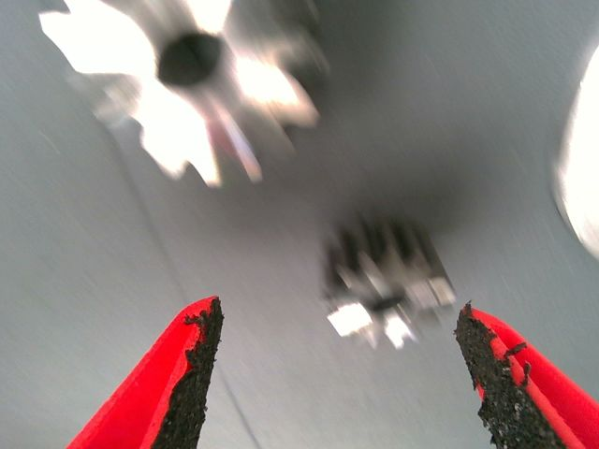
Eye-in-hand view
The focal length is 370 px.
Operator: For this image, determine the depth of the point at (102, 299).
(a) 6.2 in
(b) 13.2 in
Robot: (a)
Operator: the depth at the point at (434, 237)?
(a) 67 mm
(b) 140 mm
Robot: (b)
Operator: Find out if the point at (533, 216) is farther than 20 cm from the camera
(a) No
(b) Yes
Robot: (a)
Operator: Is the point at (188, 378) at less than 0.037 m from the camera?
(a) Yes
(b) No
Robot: (b)
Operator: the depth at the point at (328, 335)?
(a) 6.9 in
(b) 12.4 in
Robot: (a)
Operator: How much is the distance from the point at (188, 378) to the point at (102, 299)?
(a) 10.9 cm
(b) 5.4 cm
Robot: (a)
